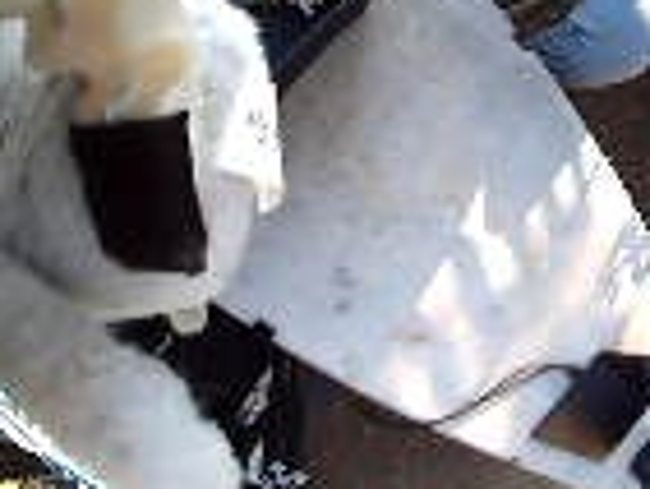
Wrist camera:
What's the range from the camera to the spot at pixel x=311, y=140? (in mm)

461 mm

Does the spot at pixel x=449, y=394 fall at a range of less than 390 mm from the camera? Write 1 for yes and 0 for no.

0

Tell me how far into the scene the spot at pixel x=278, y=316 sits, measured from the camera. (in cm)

51.6 cm

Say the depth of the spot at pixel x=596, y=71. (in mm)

413 mm

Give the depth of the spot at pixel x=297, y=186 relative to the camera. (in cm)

47.4 cm

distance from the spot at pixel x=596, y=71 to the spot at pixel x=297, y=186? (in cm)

51.0 cm

